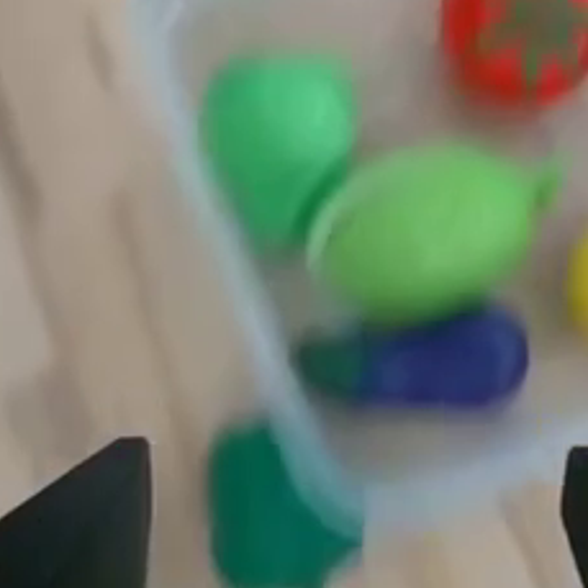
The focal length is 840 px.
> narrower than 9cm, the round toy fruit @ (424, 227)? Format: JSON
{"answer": true}
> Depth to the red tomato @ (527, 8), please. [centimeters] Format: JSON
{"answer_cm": 25.4}
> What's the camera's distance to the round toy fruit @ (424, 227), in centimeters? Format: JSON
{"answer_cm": 24.6}
